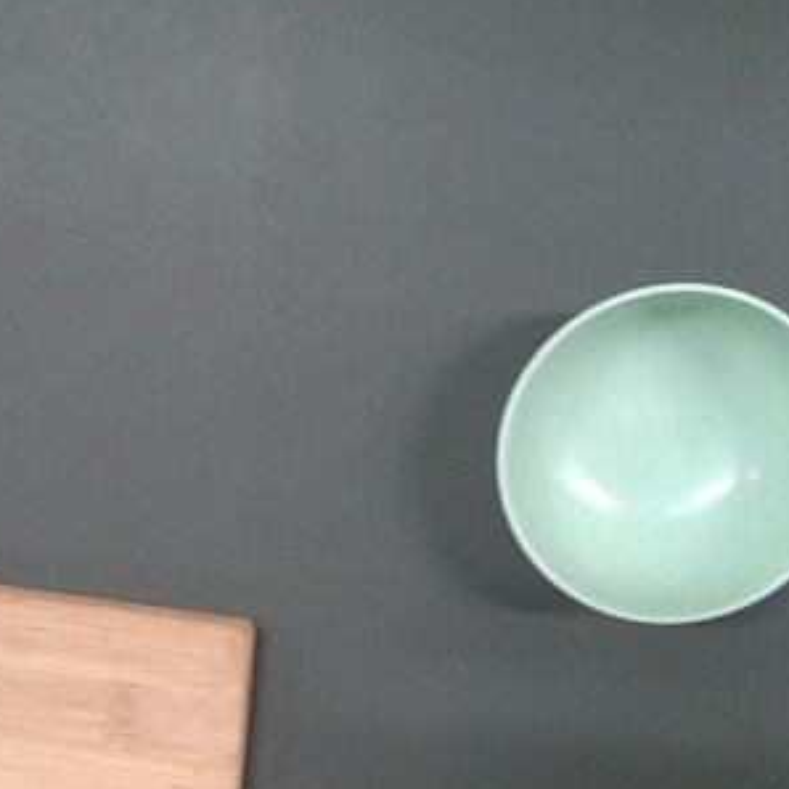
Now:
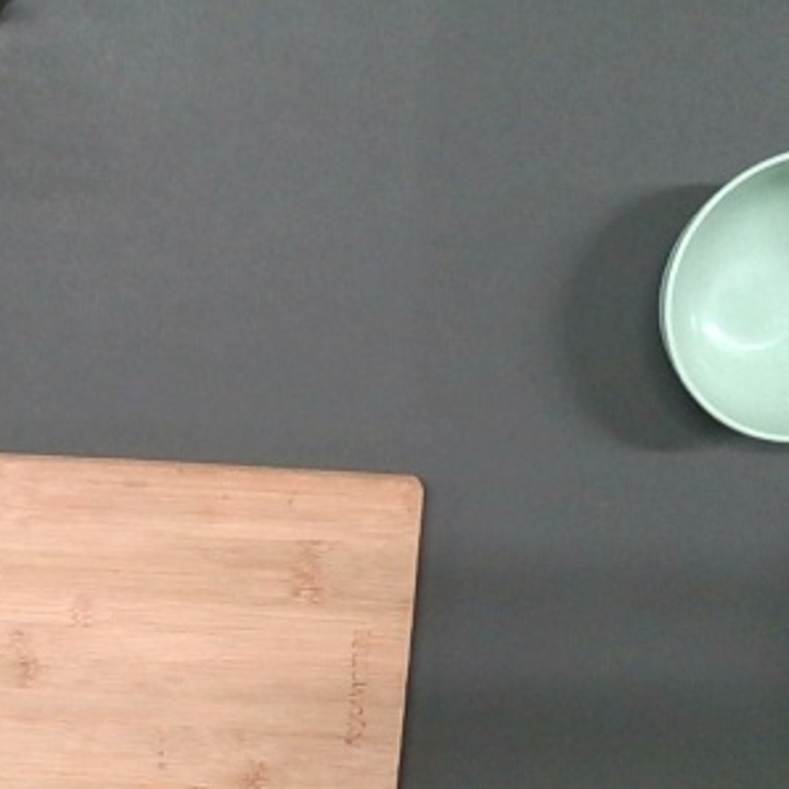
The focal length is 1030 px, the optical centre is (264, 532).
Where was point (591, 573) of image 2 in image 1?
[447, 743]
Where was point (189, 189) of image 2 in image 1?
[12, 296]
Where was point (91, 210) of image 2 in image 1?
out of view
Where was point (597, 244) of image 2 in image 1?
[454, 376]
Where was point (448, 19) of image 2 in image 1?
[289, 124]
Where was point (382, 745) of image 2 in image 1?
out of view
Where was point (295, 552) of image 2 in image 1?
[110, 693]
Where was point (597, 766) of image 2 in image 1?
out of view
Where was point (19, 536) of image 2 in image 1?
out of view
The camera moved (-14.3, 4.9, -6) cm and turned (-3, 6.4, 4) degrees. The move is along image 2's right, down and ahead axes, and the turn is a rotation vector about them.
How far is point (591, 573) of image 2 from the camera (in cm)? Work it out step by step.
Same point in image 1: (447, 743)
Lens distortion: small
Corrected for the turn = (447, 743) rotated by (3, -6.4, -4) degrees = (341, 676)
Parallax in x = 341 - 591 = -250 px
Pixels from centre = 341 - 264 = 77 px
Depth = (focal length * move right - pixels from centre * move ahead) / parallax = (1030 * (-14.3) - 77 * (-6)) / (-250) = (-14729 - (-462)) / (-250) = -14267 / (-250) = 57.1 cm
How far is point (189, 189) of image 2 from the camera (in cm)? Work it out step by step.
Same point in image 1: (12, 296)
Lens distortion: small
Corrected for the turn = (12, 296) rotated by (3, -6.4, -4) degrees = (-137, 252)
Parallax in x = -137 - 189 = -326 px
Pixels from centre = -137 - 264 = -401 px
Depth = (focal length * move right - pixels from centre * move ahead) / parallax = (1030 * (-14.3) - (-401) * (-6)) / (-326) = (-14729 - 2406) / (-326) = -17135 / (-326) = 52.6 cm
